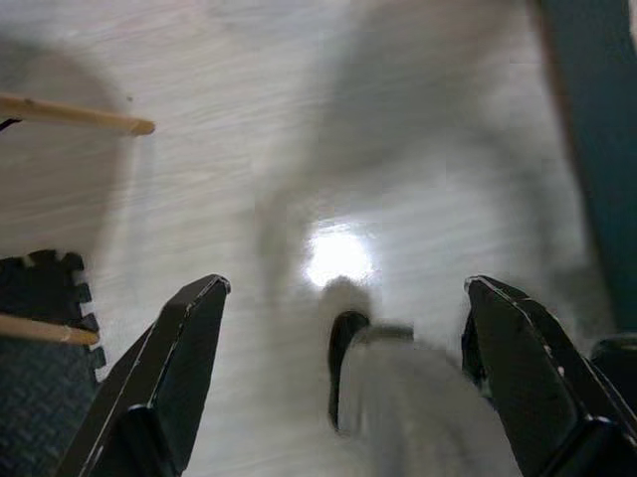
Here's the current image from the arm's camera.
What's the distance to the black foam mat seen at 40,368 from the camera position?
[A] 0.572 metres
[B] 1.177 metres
A
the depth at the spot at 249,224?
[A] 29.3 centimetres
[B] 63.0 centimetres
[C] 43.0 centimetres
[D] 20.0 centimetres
B
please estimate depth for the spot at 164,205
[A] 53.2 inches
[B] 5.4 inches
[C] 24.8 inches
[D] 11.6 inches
C
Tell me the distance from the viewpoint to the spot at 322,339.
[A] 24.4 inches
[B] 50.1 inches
A
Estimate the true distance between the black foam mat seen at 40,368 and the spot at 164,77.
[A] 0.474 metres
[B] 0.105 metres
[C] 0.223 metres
A
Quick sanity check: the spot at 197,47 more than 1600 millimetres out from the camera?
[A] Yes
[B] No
B
